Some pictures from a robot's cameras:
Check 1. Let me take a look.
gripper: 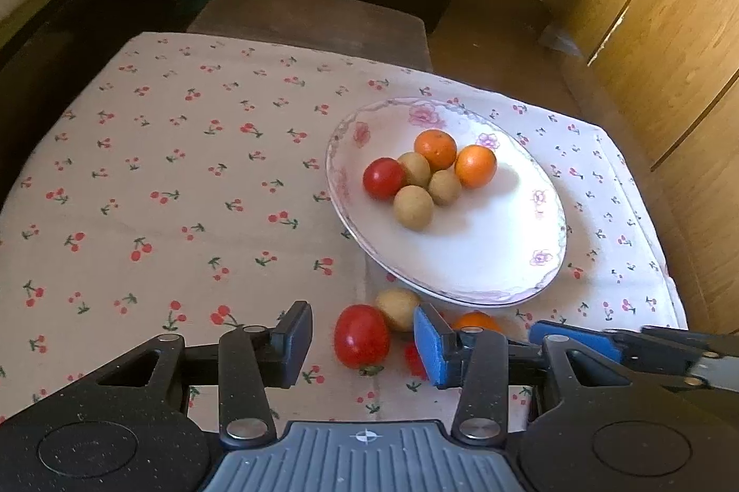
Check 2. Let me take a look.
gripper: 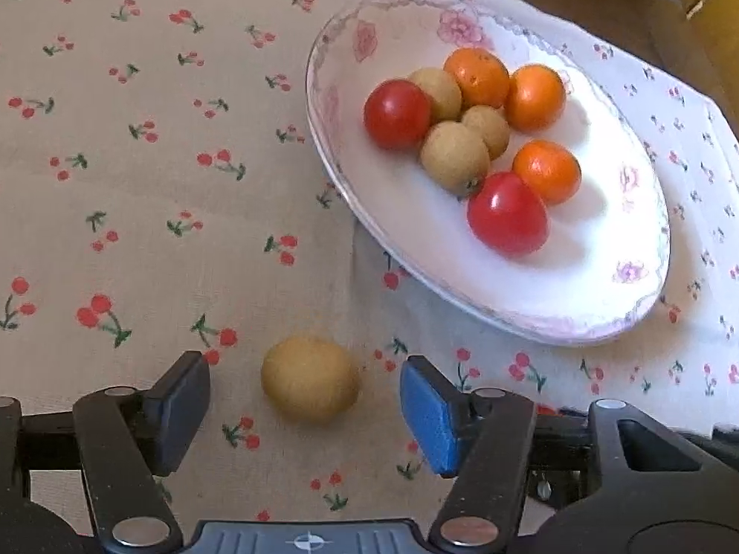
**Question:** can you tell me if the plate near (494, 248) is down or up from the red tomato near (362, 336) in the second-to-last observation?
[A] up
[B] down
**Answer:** [A] up

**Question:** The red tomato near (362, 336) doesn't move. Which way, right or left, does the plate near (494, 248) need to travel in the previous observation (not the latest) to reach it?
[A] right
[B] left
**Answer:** [B] left

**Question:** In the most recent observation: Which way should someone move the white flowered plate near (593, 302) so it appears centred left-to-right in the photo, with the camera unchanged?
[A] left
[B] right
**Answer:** [A] left

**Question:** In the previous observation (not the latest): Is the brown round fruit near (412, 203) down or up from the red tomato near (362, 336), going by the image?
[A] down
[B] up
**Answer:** [B] up

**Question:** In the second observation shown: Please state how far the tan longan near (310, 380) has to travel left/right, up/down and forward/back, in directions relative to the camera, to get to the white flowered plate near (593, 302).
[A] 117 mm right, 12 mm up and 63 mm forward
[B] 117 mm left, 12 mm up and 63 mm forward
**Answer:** [A] 117 mm right, 12 mm up and 63 mm forward

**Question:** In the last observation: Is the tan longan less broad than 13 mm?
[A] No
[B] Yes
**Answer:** [A] No

